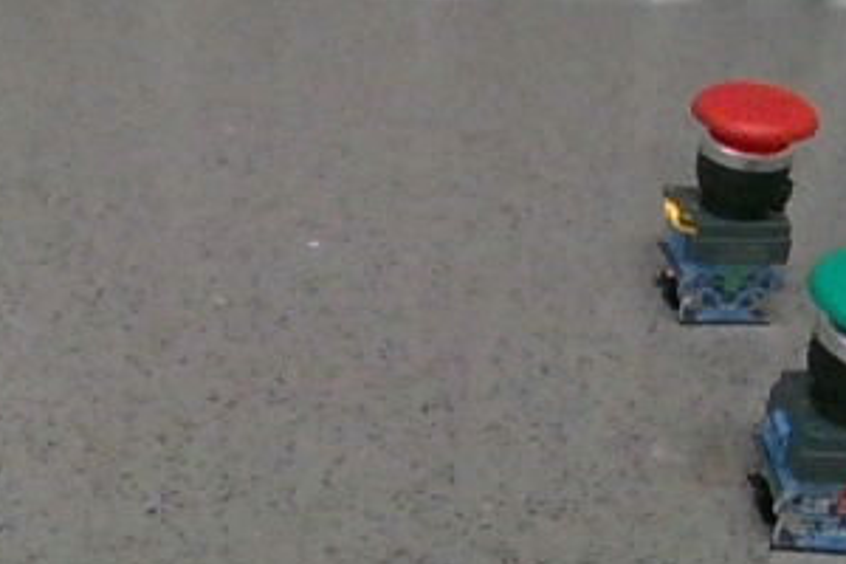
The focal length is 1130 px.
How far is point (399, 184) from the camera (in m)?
0.464
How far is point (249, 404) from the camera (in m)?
0.339
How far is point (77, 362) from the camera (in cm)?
35.7
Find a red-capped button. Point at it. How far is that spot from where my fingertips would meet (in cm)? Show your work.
Where the fingertips would meet: pixel (393, 451), depth ≈ 10.2 cm
Red-capped button: pixel (762, 119), depth ≈ 34.6 cm
Ahead = object depth - fingertip depth = 34.6 - 10.2 = 24.4 cm
Right of the fingertips ≈ 13.5 cm
Down from the fingertips ≈ -5.1 cm
Straight-line distance = √(ahead² + right² + down²) = √(24.4² + 13.5² + (-5.1)²) = 28.3 cm
